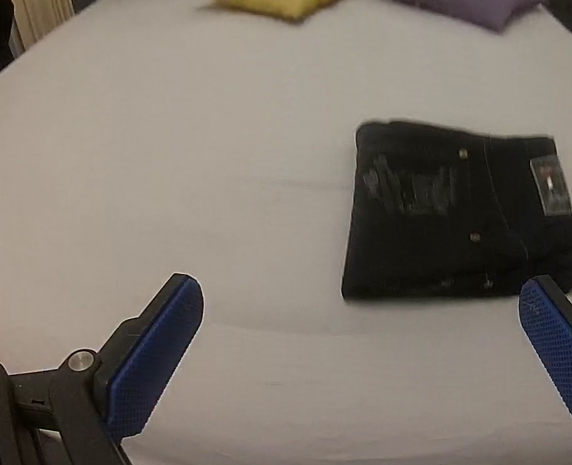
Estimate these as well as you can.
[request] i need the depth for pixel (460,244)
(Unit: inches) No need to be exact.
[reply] About 17 inches
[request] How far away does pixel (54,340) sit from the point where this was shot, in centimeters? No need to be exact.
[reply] About 41 centimeters
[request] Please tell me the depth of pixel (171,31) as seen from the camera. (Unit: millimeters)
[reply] About 1072 millimeters
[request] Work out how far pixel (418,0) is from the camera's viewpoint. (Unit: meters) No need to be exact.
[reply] About 1.05 meters
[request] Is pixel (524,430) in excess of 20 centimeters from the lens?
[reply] Yes
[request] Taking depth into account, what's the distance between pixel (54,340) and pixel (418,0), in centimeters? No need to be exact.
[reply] About 129 centimeters
